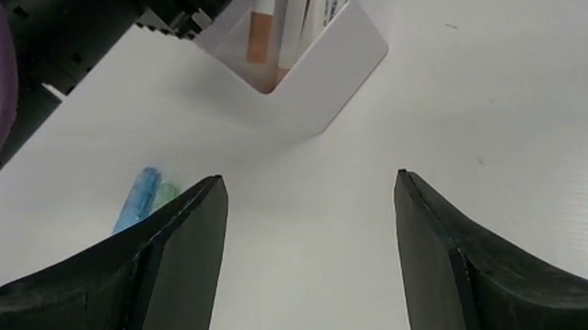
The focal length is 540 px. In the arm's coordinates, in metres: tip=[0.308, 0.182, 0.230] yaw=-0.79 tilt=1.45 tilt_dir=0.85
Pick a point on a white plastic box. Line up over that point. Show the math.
White plastic box: pixel (327, 75)
Spot straight below the gripper: (494, 318)
Offset right in the picture ≈ -0.076 m
Offset up in the picture ≈ 0.162 m
Picture right, in the arm's axes = (cos(yaw), sin(yaw)) = (cos(-0.79), sin(-0.79)) = (0.704, -0.710)
Picture up, in the arm's axes = (-sin(yaw), cos(yaw)) = (0.710, 0.704)
Move = offset right * picture right + offset up * picture up = -0.076 * (0.704, -0.710) + 0.162 * (0.710, 0.704) = (0.062, 0.168) m
New position = tip + move = (0.308, 0.182) + (0.062, 0.168) = (0.370, 0.350) m
Length of the move = sqrt(0.062^2 + 0.168^2) = 0.179 m
Lined up already (within 0.02 m)? 0.179 >= 0.02, so no
